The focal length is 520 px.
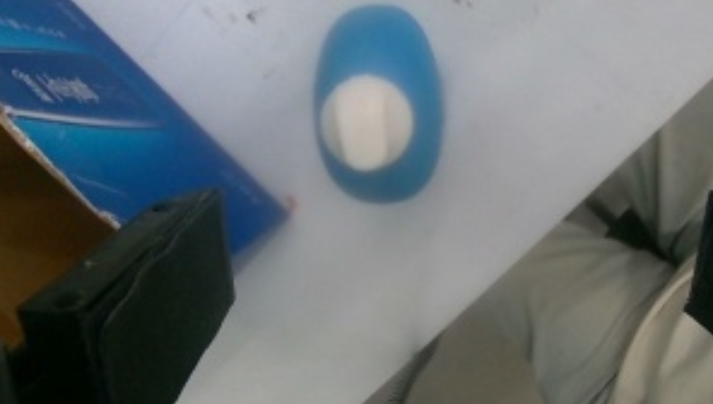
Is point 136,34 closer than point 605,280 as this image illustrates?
Yes

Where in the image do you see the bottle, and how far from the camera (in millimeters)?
(379,102), 178 millimeters

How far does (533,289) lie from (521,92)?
22.4 cm

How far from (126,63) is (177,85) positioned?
0.04 meters

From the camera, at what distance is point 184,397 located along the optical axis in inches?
17.19

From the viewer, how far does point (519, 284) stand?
0.50 m

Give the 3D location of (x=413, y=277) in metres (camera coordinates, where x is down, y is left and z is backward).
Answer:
(0.056, -0.043, -0.388)

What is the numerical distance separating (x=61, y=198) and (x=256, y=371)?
18.9 centimetres

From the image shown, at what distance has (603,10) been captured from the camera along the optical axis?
332mm

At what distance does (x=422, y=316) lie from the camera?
392 mm

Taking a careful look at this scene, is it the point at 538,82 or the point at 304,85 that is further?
the point at 304,85

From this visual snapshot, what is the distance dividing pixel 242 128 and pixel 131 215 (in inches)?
5.92

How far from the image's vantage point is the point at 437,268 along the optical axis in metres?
0.38

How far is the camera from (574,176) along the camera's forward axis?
0.35 meters

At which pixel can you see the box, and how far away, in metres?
(78, 126), 0.274 metres

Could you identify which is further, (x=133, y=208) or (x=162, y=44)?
(x=162, y=44)

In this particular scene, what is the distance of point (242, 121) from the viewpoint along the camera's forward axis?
0.39 meters

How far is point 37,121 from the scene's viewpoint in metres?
0.25

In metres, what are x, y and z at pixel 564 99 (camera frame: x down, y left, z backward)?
(-0.071, -0.145, -0.347)
